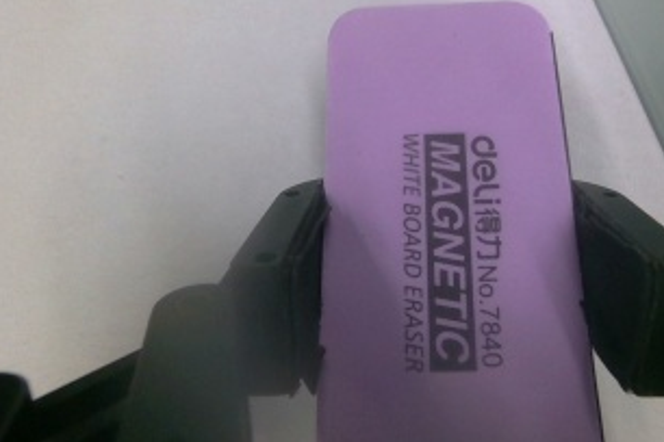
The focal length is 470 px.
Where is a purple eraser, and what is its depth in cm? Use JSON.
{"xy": [456, 341], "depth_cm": 7.8}
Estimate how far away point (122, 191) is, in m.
0.123
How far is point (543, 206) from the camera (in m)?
0.082
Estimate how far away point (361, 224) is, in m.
0.084
